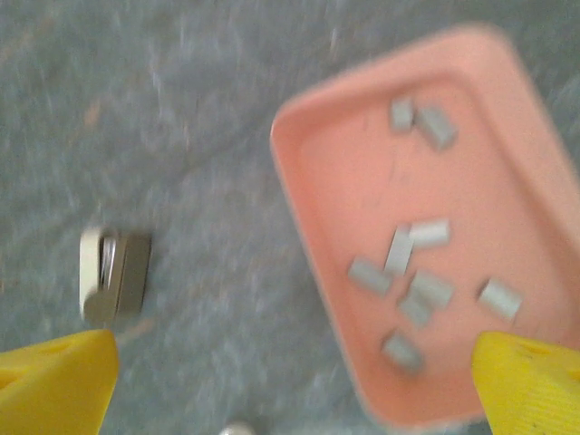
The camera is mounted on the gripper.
How far away does the spot at pixel [450, 368] sit from the point where this was shot? Round it.
0.20 m
Find out if the spot at pixel [466, 38] is farther than 0.09 m from the camera
yep
How far away from the viewer does the spot at pixel [550, 404] sit? Round it.
0.07 m
For this image, is the spot at pixel [3, 272] less than 0.17 m away from the camera?
nope
